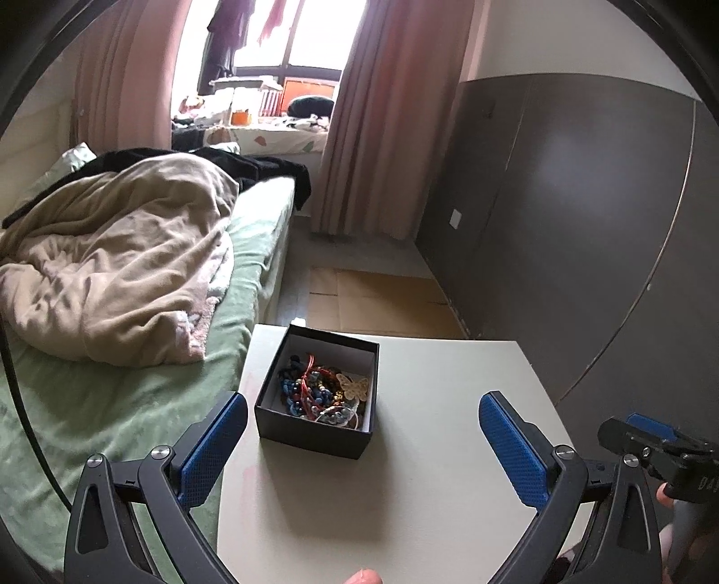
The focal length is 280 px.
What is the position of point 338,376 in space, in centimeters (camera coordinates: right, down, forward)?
(-2.4, 6.8, 28.5)

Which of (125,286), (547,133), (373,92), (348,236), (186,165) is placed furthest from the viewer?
(348,236)

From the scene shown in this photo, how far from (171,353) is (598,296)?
89.7cm

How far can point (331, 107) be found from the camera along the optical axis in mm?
1329

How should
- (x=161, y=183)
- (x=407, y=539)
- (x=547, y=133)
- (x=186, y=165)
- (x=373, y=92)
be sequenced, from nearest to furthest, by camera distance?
(x=407, y=539)
(x=161, y=183)
(x=186, y=165)
(x=547, y=133)
(x=373, y=92)

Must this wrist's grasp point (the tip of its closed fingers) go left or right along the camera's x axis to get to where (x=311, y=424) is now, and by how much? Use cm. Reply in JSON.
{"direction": "left", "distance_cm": 4.1}

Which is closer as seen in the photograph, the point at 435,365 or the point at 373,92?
the point at 435,365

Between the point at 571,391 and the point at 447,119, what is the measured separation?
1.47 meters

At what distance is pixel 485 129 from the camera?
39.29 inches

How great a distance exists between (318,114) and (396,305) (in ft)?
4.08

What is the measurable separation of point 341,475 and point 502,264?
0.98 meters

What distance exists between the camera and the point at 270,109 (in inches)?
67.09

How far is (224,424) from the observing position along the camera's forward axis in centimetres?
8.3

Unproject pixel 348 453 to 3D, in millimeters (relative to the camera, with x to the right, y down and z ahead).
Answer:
(-12, 133, 238)

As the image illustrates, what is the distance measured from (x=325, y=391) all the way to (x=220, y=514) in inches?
6.20

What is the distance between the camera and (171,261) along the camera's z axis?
36.8cm

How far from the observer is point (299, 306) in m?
1.12

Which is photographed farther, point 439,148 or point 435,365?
point 439,148

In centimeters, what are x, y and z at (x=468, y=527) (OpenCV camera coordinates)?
(10.5, 21.2, 19.6)

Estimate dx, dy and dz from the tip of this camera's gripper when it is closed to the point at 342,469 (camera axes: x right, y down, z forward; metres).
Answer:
(-0.019, 0.116, 0.105)

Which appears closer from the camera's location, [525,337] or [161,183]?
[161,183]

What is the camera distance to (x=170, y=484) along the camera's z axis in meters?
0.05

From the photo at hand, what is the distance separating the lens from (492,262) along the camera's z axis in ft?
3.34

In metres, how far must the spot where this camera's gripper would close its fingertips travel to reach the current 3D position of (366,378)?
0.20

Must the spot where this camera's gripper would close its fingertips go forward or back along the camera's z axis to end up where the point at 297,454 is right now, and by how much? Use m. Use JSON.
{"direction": "forward", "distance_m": 0.107}

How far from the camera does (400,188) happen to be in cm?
149.9

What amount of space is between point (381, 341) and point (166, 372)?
0.29m
